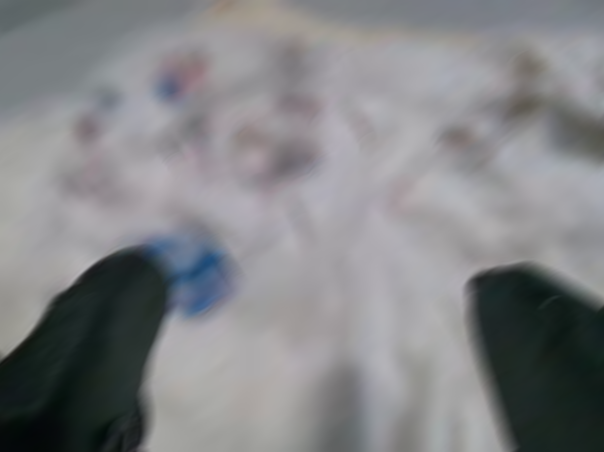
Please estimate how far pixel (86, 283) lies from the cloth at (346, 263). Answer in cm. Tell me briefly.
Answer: ~12 centimetres
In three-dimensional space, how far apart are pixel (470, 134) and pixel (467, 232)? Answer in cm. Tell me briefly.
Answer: Approximately 7 centimetres.
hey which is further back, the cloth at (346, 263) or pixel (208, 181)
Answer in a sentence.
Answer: Pixel (208, 181) is the farther one.
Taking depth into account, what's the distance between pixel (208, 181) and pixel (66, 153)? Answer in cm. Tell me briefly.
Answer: Best guess: 8 centimetres.
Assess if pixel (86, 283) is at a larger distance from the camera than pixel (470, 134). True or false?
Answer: false
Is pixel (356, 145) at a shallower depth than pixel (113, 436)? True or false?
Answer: false
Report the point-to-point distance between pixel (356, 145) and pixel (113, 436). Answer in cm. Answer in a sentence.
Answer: It's about 22 centimetres.
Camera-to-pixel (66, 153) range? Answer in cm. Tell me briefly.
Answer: Somewhere near 26 centimetres.
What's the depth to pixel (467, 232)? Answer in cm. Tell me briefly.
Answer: Approximately 22 centimetres.
